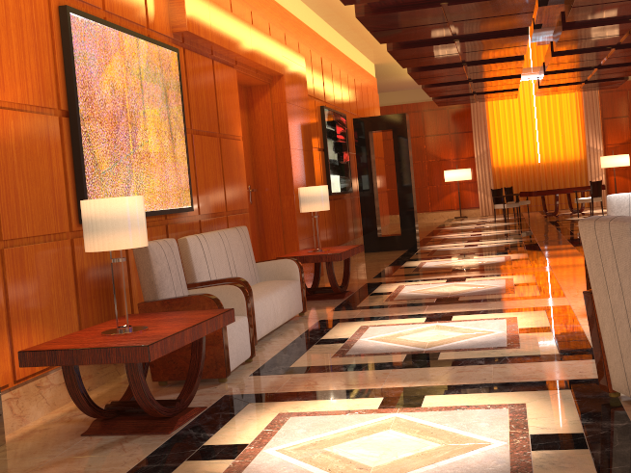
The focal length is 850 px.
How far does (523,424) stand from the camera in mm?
4119

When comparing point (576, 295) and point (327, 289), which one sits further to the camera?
point (327, 289)

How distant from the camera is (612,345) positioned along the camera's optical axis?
14.0 ft

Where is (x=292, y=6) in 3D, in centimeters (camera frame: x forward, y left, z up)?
(1257, 33, 341)

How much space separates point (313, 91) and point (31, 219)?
28.0 ft

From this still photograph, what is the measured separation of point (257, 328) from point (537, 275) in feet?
14.5

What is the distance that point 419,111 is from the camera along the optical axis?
88.2 feet

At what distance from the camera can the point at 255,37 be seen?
974 cm

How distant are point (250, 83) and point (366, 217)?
5551mm

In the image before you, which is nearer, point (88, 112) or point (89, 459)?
point (89, 459)

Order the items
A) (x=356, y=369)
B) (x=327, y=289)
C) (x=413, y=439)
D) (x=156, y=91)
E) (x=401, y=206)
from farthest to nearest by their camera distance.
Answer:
(x=401, y=206)
(x=327, y=289)
(x=156, y=91)
(x=356, y=369)
(x=413, y=439)

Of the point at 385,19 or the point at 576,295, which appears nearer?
the point at 576,295

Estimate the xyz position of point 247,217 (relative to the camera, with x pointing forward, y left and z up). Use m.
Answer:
(9.44, 0.75, 0.21)

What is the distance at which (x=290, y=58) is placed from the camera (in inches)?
447

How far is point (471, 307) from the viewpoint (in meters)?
7.96

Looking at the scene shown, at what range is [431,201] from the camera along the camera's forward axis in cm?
2696

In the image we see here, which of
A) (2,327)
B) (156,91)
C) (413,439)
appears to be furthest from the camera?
(156,91)

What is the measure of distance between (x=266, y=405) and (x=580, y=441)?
6.23 feet

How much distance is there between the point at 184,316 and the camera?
202 inches

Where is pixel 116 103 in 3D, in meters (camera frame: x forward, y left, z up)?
(6.31, 1.46, 0.98)

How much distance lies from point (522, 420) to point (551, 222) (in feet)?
54.7

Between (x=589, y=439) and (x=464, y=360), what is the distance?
6.24ft

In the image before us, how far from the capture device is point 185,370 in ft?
18.7
